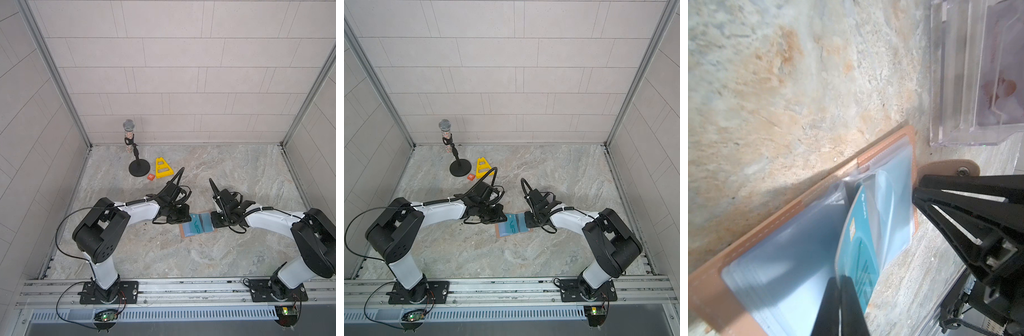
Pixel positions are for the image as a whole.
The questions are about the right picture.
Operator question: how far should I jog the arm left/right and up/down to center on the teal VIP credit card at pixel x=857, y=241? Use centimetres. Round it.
Right: 1 cm, up: 1 cm
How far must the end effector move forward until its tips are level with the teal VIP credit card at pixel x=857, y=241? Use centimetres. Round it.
About 2 cm
